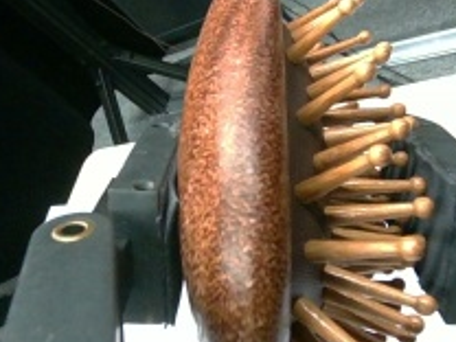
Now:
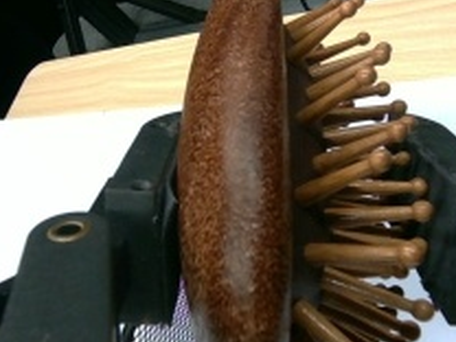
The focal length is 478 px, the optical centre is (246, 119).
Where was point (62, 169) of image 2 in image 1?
hidden
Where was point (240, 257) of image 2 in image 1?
moved
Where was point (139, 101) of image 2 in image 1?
hidden
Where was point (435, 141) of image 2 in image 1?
on the gripper
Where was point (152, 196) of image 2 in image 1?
on the gripper
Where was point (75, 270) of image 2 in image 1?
on the gripper
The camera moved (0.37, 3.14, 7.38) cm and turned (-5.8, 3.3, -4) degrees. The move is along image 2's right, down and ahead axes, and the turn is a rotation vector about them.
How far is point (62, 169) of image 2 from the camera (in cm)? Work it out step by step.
Match in image 1: hidden, so can't triangulate
Depth ≈ 43.7 cm
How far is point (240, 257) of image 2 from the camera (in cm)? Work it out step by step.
Match in image 1: it moved, so can't triangulate
Depth ≈ 6.2 cm
